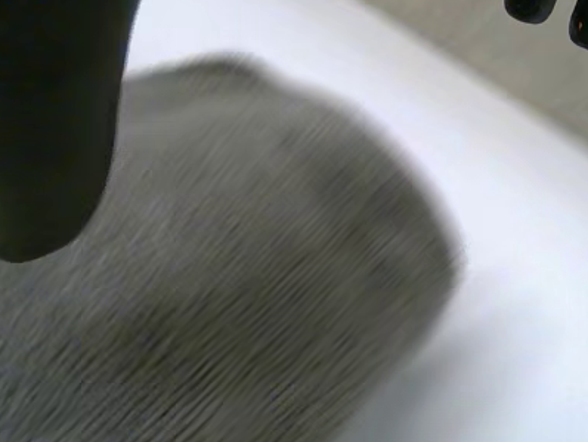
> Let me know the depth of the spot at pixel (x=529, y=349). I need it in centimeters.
about 36.0 cm
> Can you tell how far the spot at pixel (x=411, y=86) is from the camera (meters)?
about 0.612 m
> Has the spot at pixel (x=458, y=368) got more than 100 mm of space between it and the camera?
yep
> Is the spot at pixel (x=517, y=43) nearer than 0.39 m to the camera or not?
nope
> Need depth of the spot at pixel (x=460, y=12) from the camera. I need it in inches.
about 26.8 in
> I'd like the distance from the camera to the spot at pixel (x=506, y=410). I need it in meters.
about 0.326 m
